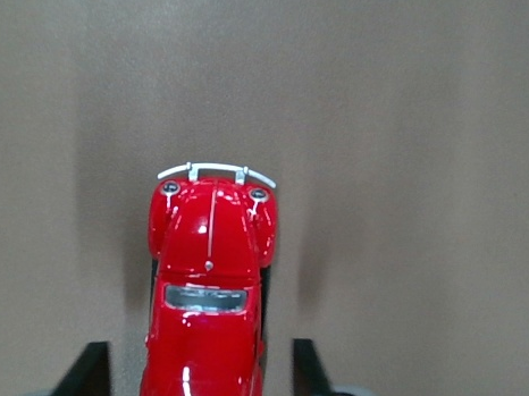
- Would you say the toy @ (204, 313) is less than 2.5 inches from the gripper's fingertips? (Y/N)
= Y.
